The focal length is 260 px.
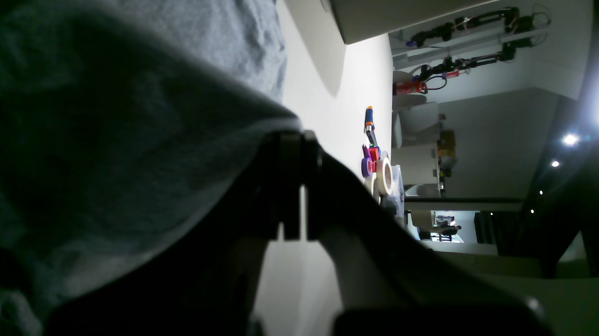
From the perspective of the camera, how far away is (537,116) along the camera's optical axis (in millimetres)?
3564

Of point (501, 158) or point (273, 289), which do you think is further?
point (501, 158)

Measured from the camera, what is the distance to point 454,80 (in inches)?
141.31

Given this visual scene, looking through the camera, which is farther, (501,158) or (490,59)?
(501,158)

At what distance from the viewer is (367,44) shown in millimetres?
852

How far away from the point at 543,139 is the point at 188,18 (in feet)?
16.594

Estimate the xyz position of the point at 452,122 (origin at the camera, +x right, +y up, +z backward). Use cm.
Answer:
(233.5, 69.3, -391.7)

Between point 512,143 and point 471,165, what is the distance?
619mm

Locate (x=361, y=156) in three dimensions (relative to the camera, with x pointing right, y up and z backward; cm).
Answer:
(16.9, 3.3, -70.0)

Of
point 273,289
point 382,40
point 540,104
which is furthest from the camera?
point 540,104

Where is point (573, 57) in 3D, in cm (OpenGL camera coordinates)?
(321.4, 130.0, -295.0)

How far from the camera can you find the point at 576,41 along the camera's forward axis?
2836 mm

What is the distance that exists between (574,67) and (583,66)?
8.7 cm

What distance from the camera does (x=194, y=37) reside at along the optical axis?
8.28 inches

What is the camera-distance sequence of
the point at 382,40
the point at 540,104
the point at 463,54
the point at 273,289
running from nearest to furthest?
1. the point at 273,289
2. the point at 382,40
3. the point at 463,54
4. the point at 540,104

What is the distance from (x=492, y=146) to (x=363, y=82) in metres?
4.218

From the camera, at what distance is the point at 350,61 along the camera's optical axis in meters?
0.648

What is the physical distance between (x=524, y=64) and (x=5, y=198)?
447.6cm

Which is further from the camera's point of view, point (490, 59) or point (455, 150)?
point (455, 150)

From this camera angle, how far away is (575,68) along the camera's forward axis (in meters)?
3.011

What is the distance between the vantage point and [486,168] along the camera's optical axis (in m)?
4.148

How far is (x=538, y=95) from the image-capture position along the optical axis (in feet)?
11.253

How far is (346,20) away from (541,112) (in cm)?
442.3
